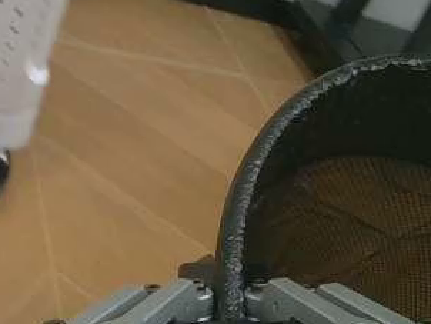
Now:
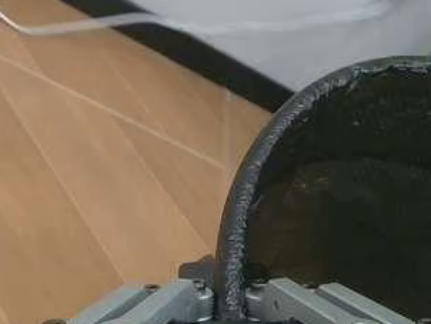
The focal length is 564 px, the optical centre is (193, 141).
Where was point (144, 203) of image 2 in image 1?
[222, 127]
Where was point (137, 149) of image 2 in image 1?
[187, 84]
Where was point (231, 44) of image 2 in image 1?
out of view
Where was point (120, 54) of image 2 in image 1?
[119, 3]
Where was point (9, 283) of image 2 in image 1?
[189, 223]
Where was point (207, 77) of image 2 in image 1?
[190, 2]
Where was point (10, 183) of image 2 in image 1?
[132, 146]
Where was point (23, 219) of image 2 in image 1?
[161, 171]
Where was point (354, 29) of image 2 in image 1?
out of view
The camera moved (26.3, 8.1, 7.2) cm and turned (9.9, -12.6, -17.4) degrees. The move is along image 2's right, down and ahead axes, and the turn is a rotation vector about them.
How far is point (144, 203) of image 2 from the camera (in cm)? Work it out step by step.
Same point in image 1: (222, 127)
Lens distortion: small
Without the rotation = (222, 127) rotated by (-9.9, 12.6, 17.4) degrees = (337, 255)
Parallax in x = 337 − 144 = 193 px
Pixels from centre = 337 − 193 = 144 px
Depth = (focal length × move right − pixels from centre × move ahead) ÷ parallax = (564 × 26.3 − 144 × 7.2) ÷ 193 = (14833.2 − 1036.8) ÷ 193 = 13796.4 ÷ 193 = 71.5 cm
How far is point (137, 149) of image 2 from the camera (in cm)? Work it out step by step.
Same point in image 1: (187, 84)
Lens distortion: small
Without the rotation = (187, 84) rotated by (-9.9, 12.6, 17.4) degrees = (314, 200)
Parallax in x = 314 − 137 = 177 px
Pixels from centre = 314 − 193 = 121 px
Depth = (focal length × move right − pixels from centre × move ahead) ÷ parallax = (564 × 26.3 − 121 × 7.2) ÷ 177 = (14833.2 − 871.2) ÷ 177 = 13962 ÷ 177 = 78.9 cm
